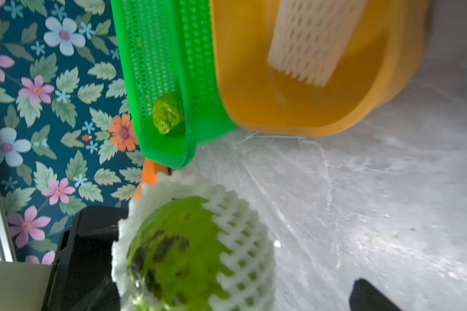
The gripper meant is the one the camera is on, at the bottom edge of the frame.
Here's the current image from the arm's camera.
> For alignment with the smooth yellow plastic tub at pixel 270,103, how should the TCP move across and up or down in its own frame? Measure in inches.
It's 1.6 in right and 1.1 in up in the gripper's frame.
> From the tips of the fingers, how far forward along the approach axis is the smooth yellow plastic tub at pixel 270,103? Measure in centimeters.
Looks like 17.4 cm.
